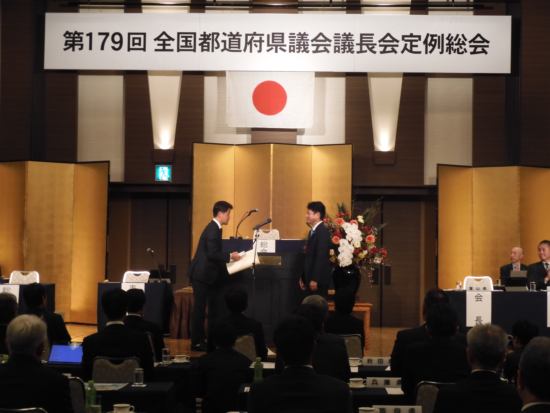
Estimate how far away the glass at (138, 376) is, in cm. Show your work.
Opposite edges: (138, 368), (138, 386)
Real span ~ 12.6 cm
Span in pixels = 386 - 368 = 18 px
Focal length ~ 1110 px
Depth = focal length * real span / span in pixels = 1110 * 12.6 / 18 = 777.0 cm
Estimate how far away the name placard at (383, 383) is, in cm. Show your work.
Opposite edges: (366, 382), (401, 382)
Real span ~ 23.0 cm
Span in pixels = 401 - 366 = 35 px
Depth = focal length * real span / span in pixels = 1110 * 23.0 / 35 = 729.4 cm
